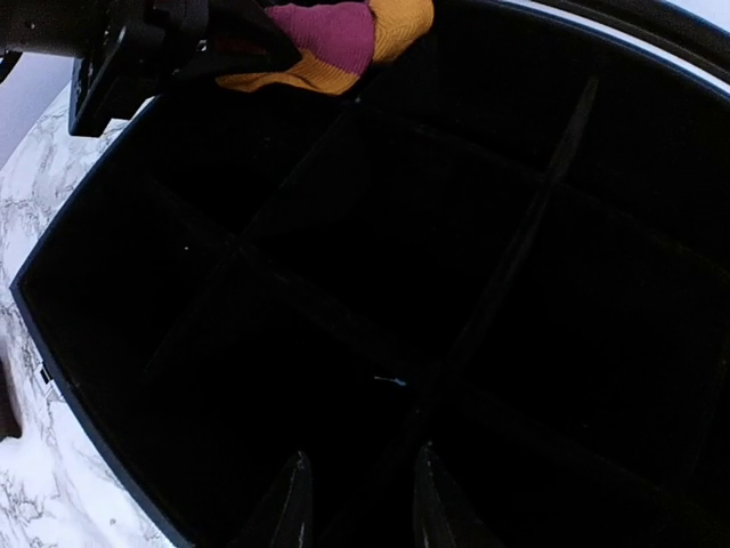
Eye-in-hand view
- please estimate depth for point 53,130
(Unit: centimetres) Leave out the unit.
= 34
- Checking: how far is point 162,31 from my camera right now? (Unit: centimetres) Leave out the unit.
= 9
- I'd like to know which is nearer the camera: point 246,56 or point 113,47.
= point 113,47
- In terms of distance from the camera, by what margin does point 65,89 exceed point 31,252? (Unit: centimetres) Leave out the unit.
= 25
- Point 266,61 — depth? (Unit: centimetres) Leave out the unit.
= 17
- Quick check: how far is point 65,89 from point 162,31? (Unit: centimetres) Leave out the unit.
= 48
